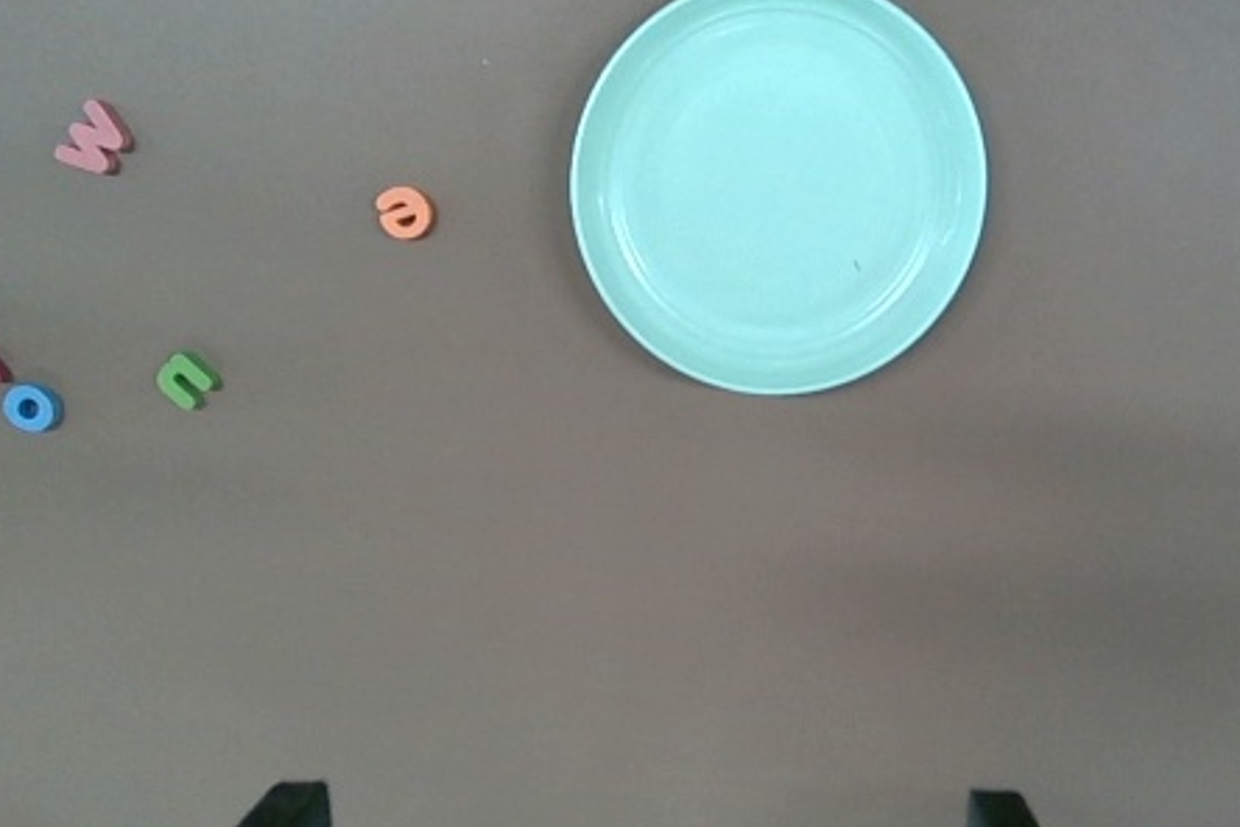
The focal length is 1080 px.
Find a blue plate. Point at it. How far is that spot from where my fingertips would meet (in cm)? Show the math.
Where the fingertips would meet: pixel (659, 814), depth: about 16.4 cm
Blue plate: pixel (775, 180), depth: about 53.2 cm
Forward = object depth - fingertip depth = 53.2 - 16.4 = 36.8 cm
Right of the fingertips: about 3.3 cm
Down from the fingertips: about -17.8 cm
Straight-line distance = sqrt(forward^2 + right^2 + down^2) = sqrt(36.8^2 + 3.3^2 + (-17.8)^2) = 41.0 cm
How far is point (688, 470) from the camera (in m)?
0.577
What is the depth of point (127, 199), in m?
0.537
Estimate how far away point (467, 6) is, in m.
0.515
